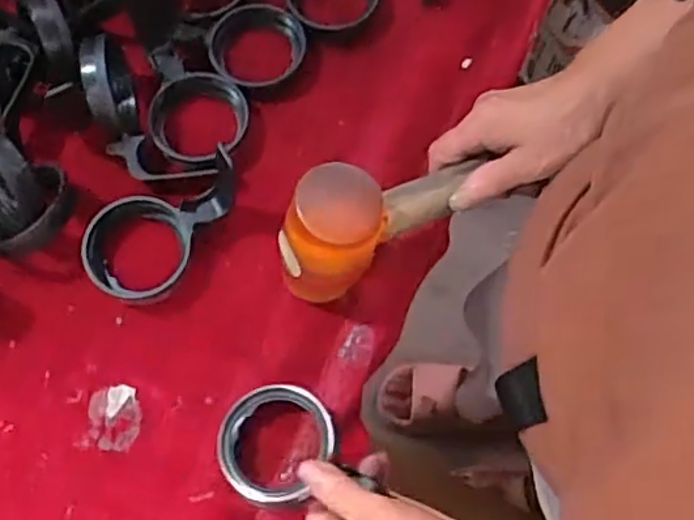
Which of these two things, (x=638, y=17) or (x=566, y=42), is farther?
(x=566, y=42)

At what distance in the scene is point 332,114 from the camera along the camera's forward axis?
536mm

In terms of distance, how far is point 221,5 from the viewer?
0.553 meters

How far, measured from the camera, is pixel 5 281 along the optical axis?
0.494 metres

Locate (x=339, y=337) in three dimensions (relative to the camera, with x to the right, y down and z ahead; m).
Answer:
(-0.006, 0.052, 0.496)

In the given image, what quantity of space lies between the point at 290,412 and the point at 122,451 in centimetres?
11.1

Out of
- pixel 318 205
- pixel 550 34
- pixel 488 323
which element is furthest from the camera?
pixel 550 34

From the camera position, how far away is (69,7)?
500mm

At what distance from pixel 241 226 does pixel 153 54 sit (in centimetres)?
14.7

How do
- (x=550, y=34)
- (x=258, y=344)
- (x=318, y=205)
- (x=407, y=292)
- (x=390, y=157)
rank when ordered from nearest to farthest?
1. (x=318, y=205)
2. (x=258, y=344)
3. (x=390, y=157)
4. (x=407, y=292)
5. (x=550, y=34)

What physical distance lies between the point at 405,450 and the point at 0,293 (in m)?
0.774

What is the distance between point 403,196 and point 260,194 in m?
0.111

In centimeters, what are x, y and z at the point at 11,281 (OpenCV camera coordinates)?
(-23.2, 1.5, 49.4)

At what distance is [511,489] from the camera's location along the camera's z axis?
1097 mm

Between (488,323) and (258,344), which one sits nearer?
(258,344)

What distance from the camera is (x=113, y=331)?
0.487 metres

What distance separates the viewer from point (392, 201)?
0.456 meters

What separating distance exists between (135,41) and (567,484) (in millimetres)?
406

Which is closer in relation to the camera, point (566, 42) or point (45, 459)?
point (45, 459)

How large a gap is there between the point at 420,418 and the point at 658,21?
83.4 centimetres

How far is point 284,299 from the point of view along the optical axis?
49.5 centimetres

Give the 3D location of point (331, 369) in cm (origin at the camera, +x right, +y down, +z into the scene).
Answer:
(-1.1, 7.2, 48.8)

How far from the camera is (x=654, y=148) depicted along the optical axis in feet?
0.925
